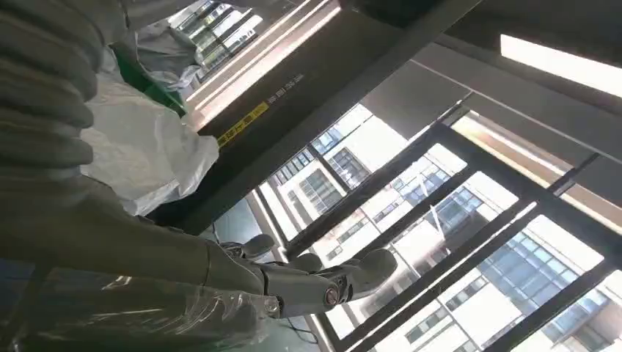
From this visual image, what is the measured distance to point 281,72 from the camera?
18.28 inches

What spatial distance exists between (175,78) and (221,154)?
0.195 m

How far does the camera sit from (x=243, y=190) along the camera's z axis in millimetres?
410

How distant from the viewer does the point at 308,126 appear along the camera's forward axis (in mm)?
400

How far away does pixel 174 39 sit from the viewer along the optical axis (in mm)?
548

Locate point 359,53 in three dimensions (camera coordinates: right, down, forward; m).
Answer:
(0.062, -0.160, 0.406)

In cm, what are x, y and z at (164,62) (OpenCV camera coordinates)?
(-25.1, -19.8, 54.0)

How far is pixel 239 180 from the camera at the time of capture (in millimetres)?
401

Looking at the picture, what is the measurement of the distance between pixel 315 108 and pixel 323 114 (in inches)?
0.50

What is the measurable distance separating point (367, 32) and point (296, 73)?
109 mm

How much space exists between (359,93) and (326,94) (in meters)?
0.042

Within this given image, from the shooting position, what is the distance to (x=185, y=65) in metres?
0.540

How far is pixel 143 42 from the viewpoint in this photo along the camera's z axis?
1.712ft

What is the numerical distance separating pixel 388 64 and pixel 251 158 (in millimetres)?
209

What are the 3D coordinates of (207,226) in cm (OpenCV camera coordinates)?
(-13.6, 6.3, 41.8)

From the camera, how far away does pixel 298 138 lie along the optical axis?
404 mm

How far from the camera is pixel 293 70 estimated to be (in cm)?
45.3

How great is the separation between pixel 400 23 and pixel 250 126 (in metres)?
0.232
